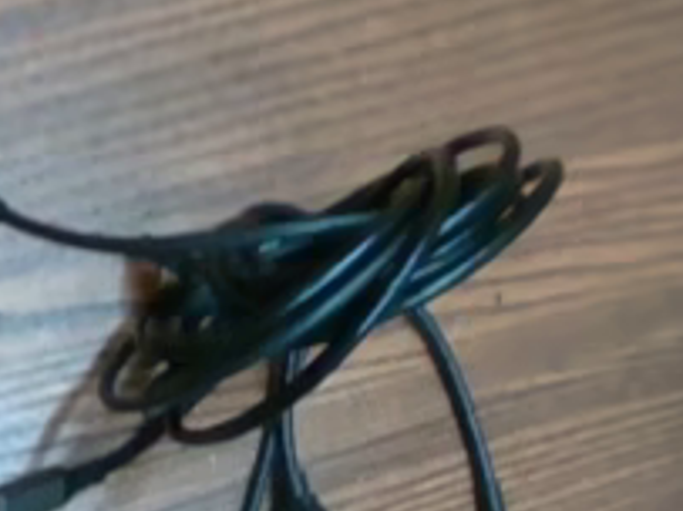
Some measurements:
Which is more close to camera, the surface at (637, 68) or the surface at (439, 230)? The surface at (439, 230)
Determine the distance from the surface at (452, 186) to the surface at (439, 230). 1.4 centimeters
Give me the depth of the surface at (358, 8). 38.0 centimeters
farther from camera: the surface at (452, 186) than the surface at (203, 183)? No
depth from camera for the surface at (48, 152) 31.2 centimeters
